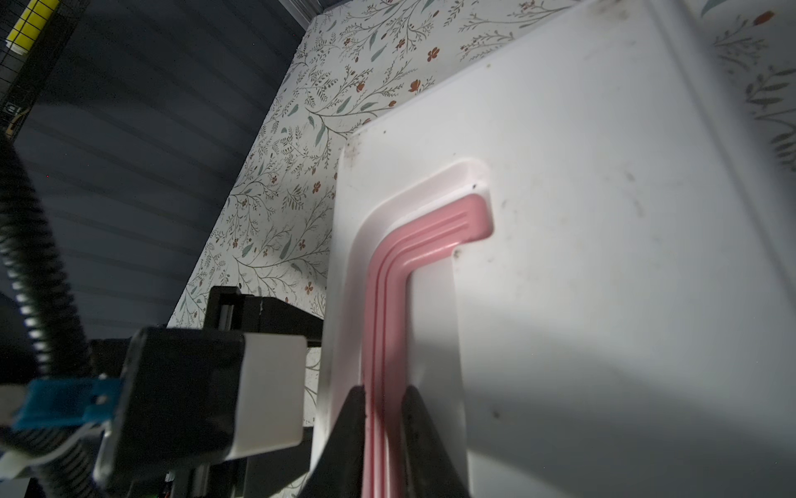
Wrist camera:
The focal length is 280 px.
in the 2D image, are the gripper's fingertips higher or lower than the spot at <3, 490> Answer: Higher.
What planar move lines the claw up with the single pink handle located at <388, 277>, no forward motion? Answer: 0.1 inches right; 1.0 inches up.
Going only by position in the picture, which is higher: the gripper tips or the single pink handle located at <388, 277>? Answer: The single pink handle located at <388, 277>.
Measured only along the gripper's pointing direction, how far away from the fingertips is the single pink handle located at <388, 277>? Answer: 1.3 inches.
